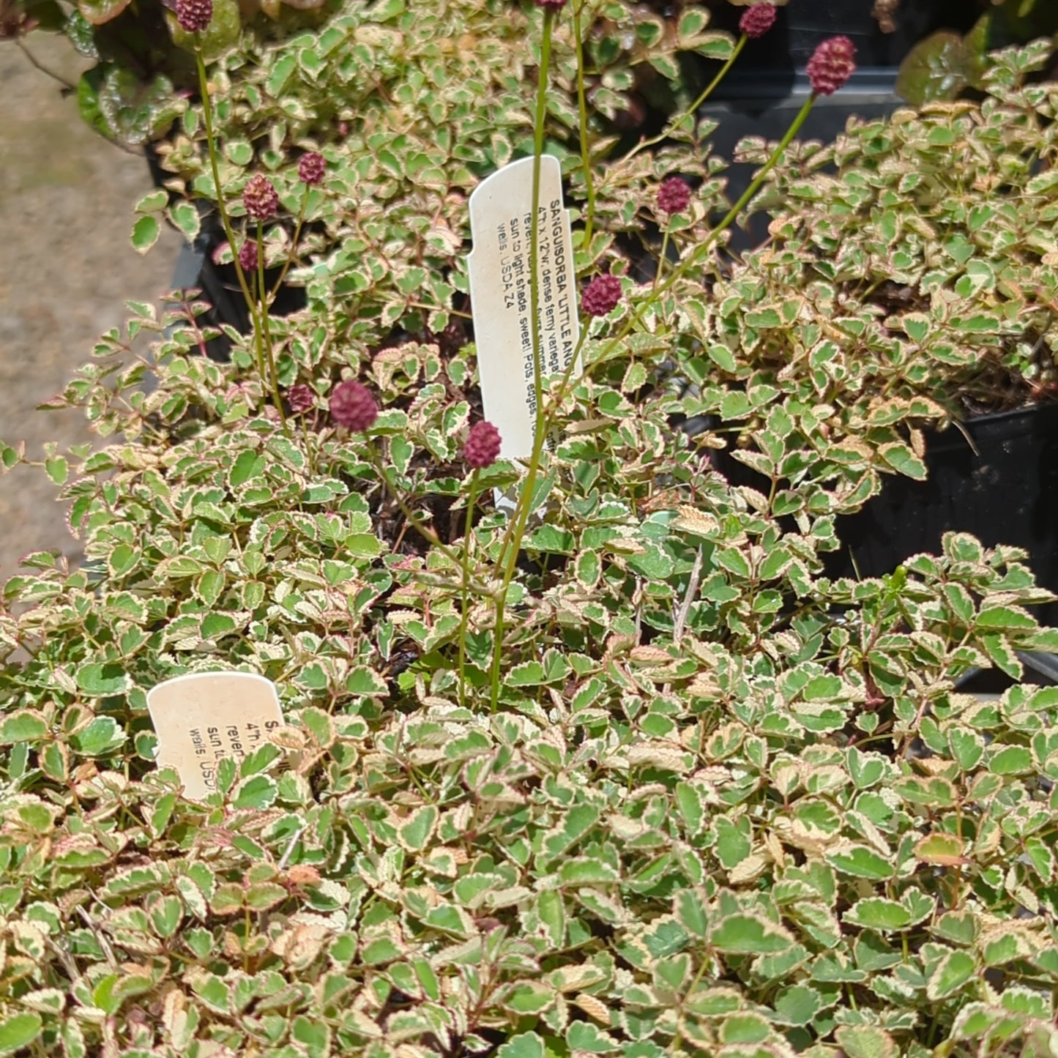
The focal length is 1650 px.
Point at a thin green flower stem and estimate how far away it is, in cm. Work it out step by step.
Pixel: (537, 362)
Edges: (495, 706), (548, 7)
Apparent size = √((548 − 495)² + (706 − 7)²) = 701 px
Physical size ≈ 17.3 cm
Distance from the camera = focal length × physical size / apparent size = 1650 × 17.3 / 701 = 40.7 cm
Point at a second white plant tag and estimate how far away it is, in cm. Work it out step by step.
Pixel: (514, 294)
Edges: (516, 457), (523, 159)
Apparent size = √((523 − 516)² + (457 − 159)²) = 298 px
Physical size ≈ 8.8 cm
Distance from the camera = focal length × physical size / apparent size = 1650 × 8.8 / 298 = 48.7 cm
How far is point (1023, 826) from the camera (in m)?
0.39
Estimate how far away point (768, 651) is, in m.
0.45
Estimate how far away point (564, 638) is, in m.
0.46
